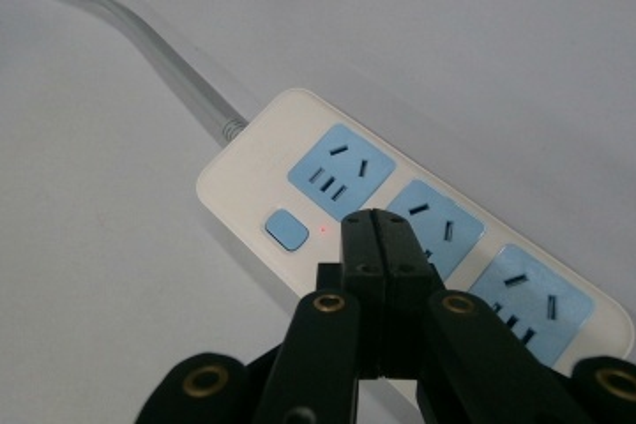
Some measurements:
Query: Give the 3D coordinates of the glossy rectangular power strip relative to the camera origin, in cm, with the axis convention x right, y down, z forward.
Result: -1.0, -1.8, 16.0
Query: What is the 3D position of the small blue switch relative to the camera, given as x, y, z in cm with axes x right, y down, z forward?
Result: -1.9, 0.6, 15.4
